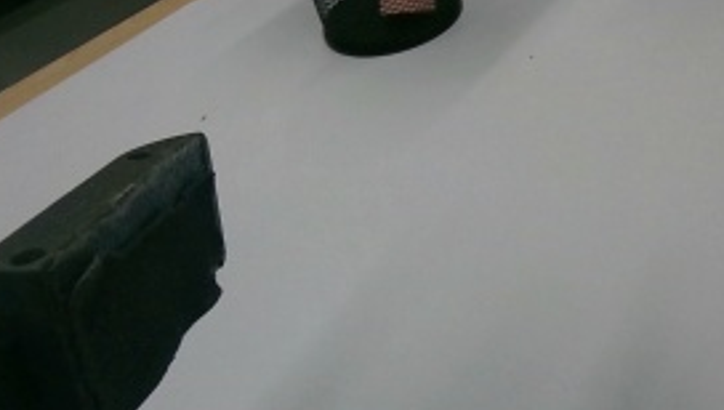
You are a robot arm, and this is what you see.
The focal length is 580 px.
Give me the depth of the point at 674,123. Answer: Roughly 209mm.
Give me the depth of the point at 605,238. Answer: Roughly 181mm.
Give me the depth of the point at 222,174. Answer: Roughly 271mm.
